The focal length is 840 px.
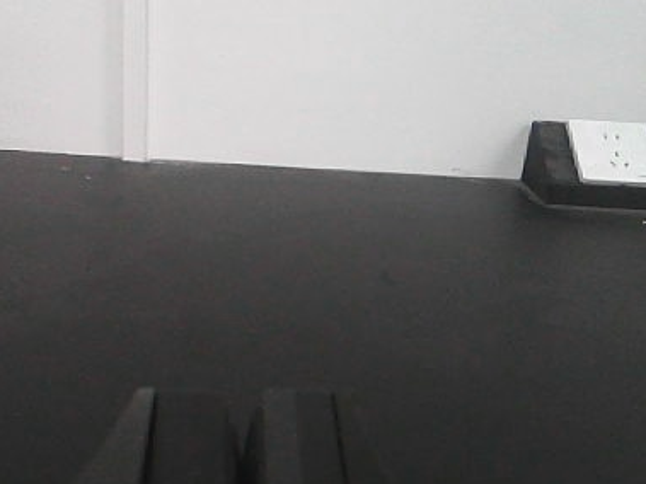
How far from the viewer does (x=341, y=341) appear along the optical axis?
55.2 centimetres

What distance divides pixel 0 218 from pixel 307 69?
36.5 centimetres

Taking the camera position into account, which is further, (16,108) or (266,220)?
(16,108)

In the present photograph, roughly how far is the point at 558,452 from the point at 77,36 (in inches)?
25.38

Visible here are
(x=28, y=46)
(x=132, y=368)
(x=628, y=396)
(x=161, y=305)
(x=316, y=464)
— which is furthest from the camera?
(x=28, y=46)

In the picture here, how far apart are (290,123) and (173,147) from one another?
0.433ft

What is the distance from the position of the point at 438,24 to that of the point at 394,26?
46 millimetres

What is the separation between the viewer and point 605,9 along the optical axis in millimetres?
898

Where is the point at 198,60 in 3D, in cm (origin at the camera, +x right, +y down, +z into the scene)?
(-13.2, -19.3, 88.3)

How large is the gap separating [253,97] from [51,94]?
0.216 metres

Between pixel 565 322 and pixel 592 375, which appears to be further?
pixel 565 322

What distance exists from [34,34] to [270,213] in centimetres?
32.6

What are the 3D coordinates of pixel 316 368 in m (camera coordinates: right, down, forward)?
(-0.004, 0.077, 0.513)

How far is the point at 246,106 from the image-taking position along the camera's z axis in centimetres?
90.5

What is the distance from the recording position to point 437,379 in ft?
1.696

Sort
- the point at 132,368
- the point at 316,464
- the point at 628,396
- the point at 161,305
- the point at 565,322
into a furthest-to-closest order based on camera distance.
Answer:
the point at 565,322 > the point at 161,305 > the point at 628,396 > the point at 132,368 > the point at 316,464

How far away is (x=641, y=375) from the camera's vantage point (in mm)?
548

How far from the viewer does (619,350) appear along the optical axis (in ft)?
1.904

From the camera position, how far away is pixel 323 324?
22.48 inches

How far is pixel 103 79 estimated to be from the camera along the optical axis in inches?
34.66

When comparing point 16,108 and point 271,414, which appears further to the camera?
point 16,108

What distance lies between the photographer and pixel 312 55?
89.2 centimetres

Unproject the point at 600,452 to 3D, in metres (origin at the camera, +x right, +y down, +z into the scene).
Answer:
(0.146, 0.111, 0.461)
